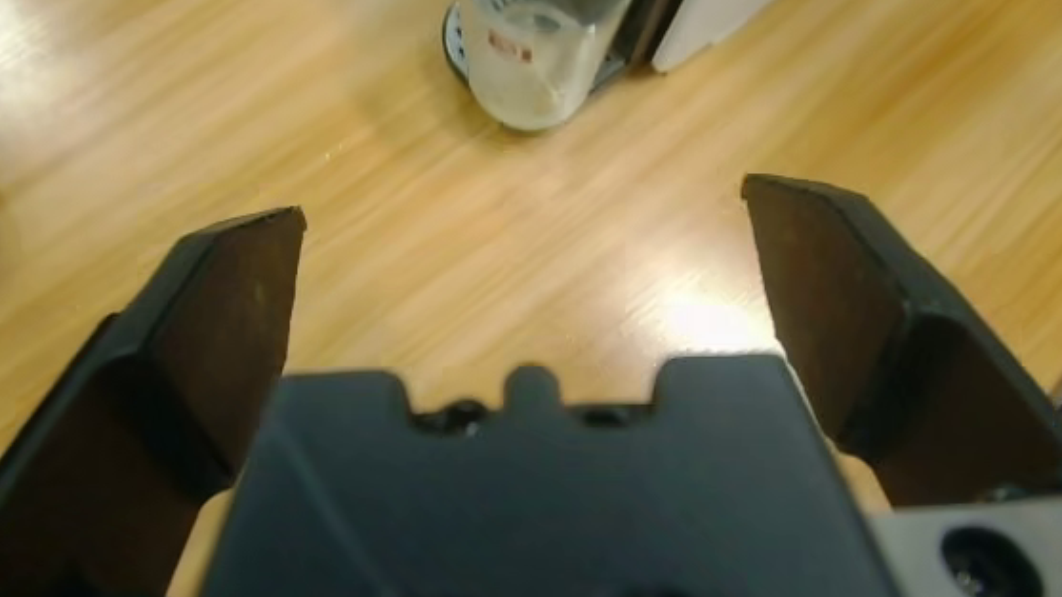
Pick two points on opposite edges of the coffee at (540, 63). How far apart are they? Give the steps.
Physical size ≈ 5.7 cm
Edge pixels: (473, 73), (599, 55)
Size in the image = √((599 − 473)² + (73 − 55)²) = 127 px
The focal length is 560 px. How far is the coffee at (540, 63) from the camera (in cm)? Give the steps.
Distance from the camera = focal length × physical size / size in the image = 560 × 5.7 / 127 = 25.1 cm
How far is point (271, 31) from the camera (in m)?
0.314
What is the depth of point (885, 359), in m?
0.077
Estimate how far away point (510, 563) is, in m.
0.043
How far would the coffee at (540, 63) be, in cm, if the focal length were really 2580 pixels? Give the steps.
Distance from the camera = focal length × physical size / size in the image = 2580 × 5.7 / 127 = 115.8 cm
